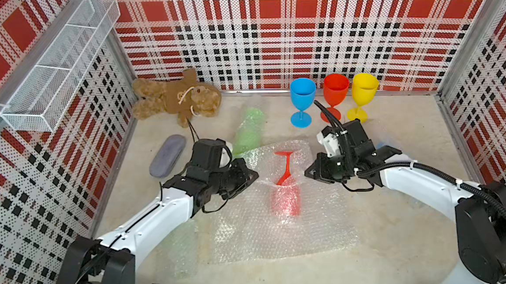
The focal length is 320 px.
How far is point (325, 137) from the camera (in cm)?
84.0
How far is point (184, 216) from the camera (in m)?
0.594
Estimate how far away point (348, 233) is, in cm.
84.7
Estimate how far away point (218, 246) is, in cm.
83.5
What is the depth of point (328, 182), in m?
0.808
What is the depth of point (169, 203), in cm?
56.8
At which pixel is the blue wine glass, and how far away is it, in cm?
(301, 119), 114.6 cm
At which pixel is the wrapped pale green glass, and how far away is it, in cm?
(182, 247), 78.7 cm
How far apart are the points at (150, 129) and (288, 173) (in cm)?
55.0
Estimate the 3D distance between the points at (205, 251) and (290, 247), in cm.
22.9
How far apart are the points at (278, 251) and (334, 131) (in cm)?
35.9
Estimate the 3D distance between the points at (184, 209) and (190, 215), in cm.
3.3
